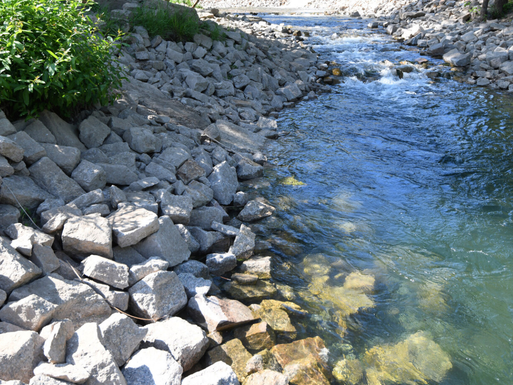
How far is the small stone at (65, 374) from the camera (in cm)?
230.5
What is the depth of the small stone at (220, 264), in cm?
375.2
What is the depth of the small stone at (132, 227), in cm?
351.8
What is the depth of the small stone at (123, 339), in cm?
272.7
